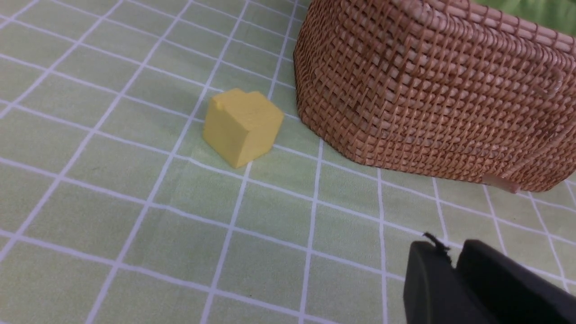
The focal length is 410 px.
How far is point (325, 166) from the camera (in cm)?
29.6
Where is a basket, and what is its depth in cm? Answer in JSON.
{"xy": [434, 78], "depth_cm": 25.4}
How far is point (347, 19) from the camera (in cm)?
26.7
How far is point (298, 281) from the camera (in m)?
0.227
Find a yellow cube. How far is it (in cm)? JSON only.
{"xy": [245, 118], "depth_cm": 24.7}
